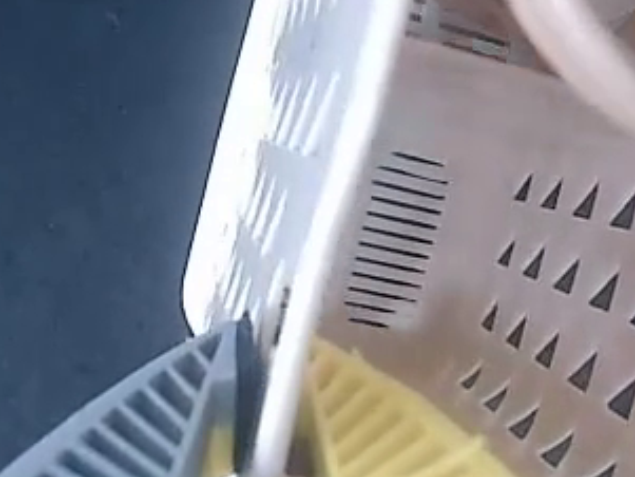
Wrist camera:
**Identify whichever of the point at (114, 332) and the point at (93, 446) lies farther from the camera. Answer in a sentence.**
Checking the point at (114, 332) against the point at (93, 446), the farther from the camera turns out to be the point at (114, 332).

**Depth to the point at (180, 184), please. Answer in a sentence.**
The point at (180, 184) is at a depth of 364 mm.

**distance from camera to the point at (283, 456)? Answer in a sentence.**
Judging by eye, the point at (283, 456) is 116 mm from the camera.

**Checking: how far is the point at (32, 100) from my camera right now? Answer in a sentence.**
The z-distance from the camera to the point at (32, 100) is 386 mm.

